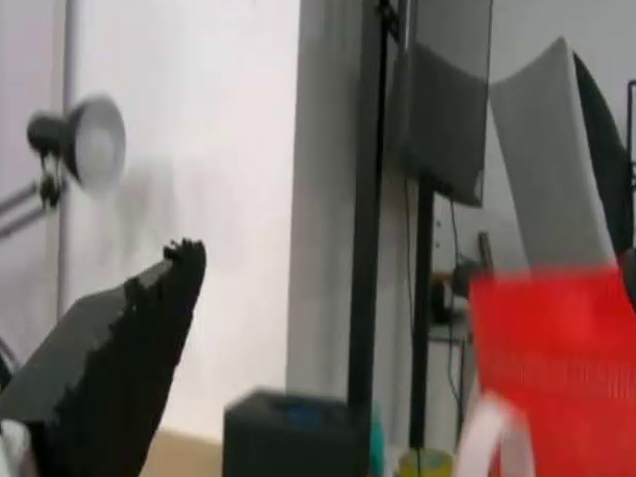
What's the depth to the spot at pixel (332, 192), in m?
The spot at pixel (332, 192) sits about 1.03 m away.
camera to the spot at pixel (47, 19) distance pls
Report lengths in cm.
It's roughly 109 cm from the lens.
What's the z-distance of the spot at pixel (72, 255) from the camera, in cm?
Roughly 110 cm.
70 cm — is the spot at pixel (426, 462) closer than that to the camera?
no
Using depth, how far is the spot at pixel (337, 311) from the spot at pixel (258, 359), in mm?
Best guess: 225 mm.
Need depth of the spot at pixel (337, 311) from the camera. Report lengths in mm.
Estimated at 1077 mm.
